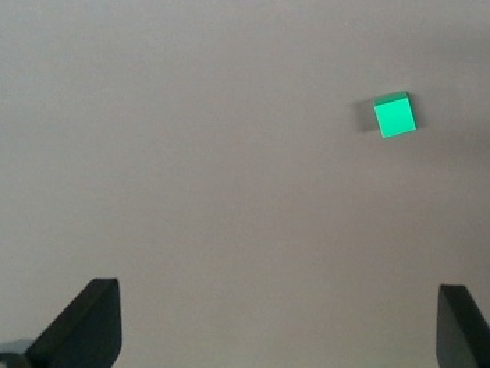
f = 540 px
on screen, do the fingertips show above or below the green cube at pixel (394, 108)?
Below

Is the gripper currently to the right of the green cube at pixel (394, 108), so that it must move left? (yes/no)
No

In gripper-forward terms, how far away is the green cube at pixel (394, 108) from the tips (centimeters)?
38.4 cm

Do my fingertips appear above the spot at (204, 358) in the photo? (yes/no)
Yes

